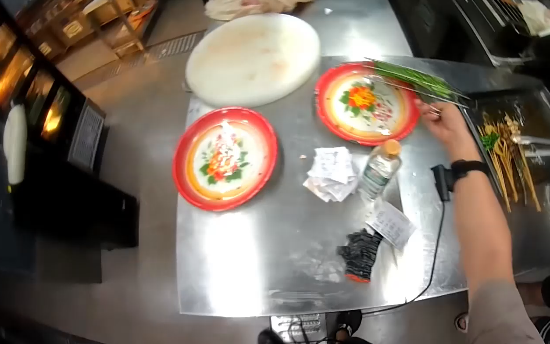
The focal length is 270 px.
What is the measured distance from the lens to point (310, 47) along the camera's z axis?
2.874 ft

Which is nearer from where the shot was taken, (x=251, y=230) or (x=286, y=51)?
(x=251, y=230)

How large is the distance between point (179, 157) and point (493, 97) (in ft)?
3.70

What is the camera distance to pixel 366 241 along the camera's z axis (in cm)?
61.8

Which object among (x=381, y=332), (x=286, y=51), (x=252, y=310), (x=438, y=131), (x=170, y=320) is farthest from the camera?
(x=170, y=320)

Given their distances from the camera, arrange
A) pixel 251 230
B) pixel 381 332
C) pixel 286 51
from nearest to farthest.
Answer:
pixel 251 230 → pixel 286 51 → pixel 381 332

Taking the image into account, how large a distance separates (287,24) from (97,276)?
2.01 meters

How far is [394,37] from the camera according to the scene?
0.91 m

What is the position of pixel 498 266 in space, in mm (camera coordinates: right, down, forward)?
(298, 122, 253)

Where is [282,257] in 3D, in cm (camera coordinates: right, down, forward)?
(1.4, 21.1, 64.8)

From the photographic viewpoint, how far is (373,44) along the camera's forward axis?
92.1 cm

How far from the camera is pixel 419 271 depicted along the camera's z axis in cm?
57.8

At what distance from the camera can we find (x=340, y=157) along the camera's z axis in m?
0.65

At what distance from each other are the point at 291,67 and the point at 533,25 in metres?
1.20

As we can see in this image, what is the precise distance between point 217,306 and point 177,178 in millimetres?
373

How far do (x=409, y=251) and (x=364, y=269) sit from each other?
5.05 inches

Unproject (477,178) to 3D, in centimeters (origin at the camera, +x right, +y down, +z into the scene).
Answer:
(32.9, 0.2, 35.2)

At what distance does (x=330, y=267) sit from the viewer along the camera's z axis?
24.48 inches

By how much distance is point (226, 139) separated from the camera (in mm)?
785

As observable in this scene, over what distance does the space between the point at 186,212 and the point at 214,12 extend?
3.157 feet

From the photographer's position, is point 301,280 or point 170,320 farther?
point 170,320

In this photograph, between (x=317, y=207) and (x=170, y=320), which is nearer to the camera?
(x=317, y=207)

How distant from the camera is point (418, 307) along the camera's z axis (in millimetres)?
1330
